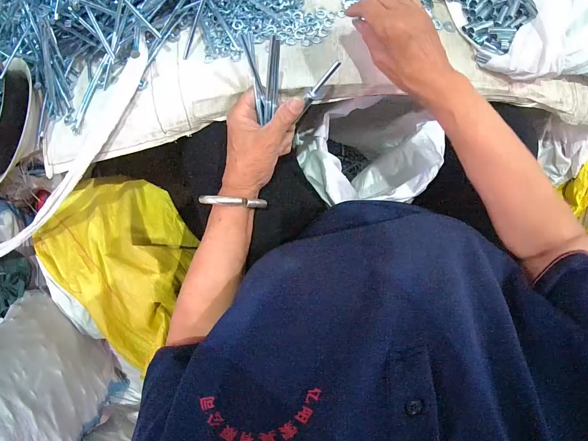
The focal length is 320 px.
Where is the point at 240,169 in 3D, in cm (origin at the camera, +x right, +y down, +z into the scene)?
(-6.0, -5.6, 34.5)

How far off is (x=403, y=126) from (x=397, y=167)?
0.085 m

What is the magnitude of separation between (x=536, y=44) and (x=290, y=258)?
42.6cm

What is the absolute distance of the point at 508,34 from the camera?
12.28 inches

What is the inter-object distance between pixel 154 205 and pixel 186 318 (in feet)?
0.856

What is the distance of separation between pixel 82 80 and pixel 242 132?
26.7 cm

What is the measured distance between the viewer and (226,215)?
34.9cm

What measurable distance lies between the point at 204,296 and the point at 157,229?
0.222 m

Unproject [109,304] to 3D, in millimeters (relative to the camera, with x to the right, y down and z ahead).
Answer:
(-303, 131, 440)

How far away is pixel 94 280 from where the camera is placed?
0.435m

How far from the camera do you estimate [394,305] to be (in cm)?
22.7

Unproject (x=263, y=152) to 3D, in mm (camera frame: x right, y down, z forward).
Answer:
(-34, -74, 338)

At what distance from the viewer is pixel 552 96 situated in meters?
0.354

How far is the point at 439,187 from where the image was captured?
0.476 metres

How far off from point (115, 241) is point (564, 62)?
731mm

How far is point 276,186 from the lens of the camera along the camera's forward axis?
462 millimetres

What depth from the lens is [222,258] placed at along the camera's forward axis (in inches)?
13.34

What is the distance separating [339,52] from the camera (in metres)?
0.350
